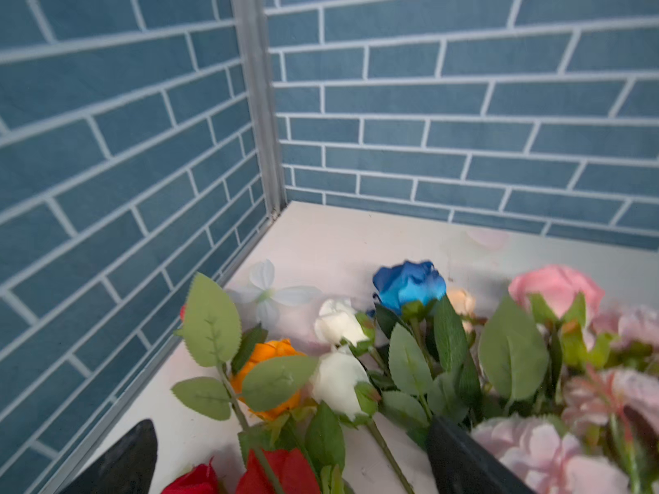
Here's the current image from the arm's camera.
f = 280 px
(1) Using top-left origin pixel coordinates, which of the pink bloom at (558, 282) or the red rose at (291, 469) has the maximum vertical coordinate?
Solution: the red rose
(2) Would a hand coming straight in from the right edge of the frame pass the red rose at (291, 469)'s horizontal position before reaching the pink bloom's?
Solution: no
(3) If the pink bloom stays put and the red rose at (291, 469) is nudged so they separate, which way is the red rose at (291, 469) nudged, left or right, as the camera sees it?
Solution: left
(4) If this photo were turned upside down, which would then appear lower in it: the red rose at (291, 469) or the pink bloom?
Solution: the pink bloom
